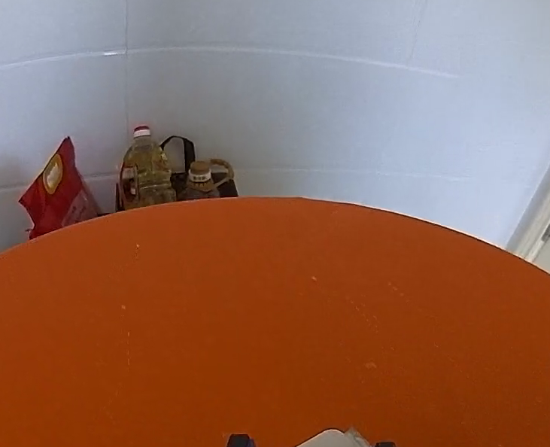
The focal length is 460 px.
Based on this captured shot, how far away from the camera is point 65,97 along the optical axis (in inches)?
24.48

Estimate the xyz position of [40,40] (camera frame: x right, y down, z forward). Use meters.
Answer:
(-0.325, -0.269, 0.558)

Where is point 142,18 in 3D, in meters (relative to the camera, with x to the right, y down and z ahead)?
(-0.177, -0.280, 0.566)

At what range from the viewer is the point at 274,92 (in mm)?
662

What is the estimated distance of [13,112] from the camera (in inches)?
24.39

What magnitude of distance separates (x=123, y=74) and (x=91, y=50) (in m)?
0.060

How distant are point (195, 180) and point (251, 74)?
0.602ft

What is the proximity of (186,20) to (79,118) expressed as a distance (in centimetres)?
21.6

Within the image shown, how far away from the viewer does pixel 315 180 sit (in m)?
0.770

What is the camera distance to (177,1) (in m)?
0.559

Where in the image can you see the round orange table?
(83, 412)

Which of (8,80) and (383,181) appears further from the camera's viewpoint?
(383,181)

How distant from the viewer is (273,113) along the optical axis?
0.684 m

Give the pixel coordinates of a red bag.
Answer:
(56, 190)

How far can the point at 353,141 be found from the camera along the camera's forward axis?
72.9 cm

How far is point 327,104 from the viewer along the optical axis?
681mm

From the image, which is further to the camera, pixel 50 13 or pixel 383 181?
pixel 383 181
